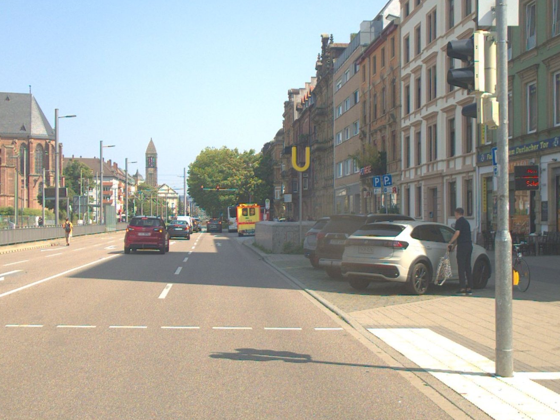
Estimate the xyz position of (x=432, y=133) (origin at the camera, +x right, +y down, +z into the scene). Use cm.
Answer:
(948, -450, 4283)

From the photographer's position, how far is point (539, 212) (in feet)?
96.7

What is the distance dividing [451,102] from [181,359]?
35258 millimetres

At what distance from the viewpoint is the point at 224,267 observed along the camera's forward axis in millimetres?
21575

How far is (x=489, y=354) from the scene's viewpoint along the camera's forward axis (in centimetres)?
779

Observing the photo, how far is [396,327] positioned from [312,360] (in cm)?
259

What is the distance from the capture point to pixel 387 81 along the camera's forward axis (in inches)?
2094

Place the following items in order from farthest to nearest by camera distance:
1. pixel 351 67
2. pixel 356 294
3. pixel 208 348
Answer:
pixel 351 67
pixel 356 294
pixel 208 348

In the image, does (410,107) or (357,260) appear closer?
(357,260)

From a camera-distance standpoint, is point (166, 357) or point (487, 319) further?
point (487, 319)

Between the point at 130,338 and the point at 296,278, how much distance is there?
940 centimetres

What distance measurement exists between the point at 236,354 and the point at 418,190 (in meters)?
40.5

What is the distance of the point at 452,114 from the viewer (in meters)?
39.9

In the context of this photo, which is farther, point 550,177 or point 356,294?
point 550,177

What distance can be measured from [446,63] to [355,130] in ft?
86.3

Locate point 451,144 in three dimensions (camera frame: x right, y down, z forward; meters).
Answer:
(10.06, -3.65, 40.68)

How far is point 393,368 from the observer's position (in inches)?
276

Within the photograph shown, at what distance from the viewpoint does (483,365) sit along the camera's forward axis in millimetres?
7272

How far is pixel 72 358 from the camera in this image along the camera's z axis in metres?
7.15

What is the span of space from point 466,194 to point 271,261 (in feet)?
55.8

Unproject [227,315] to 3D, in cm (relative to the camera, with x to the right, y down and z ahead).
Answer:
(-80, 154, 1045)

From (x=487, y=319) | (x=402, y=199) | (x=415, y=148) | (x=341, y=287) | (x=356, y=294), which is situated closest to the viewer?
(x=487, y=319)

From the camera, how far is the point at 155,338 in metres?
8.56
